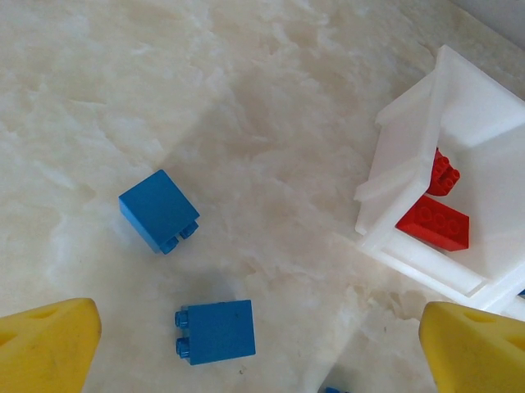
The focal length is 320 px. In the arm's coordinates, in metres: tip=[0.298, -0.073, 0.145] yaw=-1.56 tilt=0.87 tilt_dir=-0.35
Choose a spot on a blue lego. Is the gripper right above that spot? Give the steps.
Blue lego: at (217, 329)
Spot straight below the gripper: (189, 314)
Offset right in the image ≈ 0.016 m
Offset up in the image ≈ -0.008 m
Image right, in the arm's axes = (cos(yaw), sin(yaw)) = (cos(-1.56), sin(-1.56)) = (0.011, -1.000)
Image up, in the arm's axes = (-sin(yaw), cos(yaw)) = (1.000, 0.011)
Move = offset right * image right + offset up * image up = 0.016 * (0.011, -1.000) + (-0.008) * (1.000, 0.011) = (-0.008, -0.016) m
Target = tip + move = (0.298, -0.073) + (-0.008, -0.016) = (0.290, -0.089) m
Length of the move = sqrt((-0.008)^2 + (-0.016)^2) = 0.018 m
Lined up (within 0.02 m)? 0.018 < 0.02, so yes
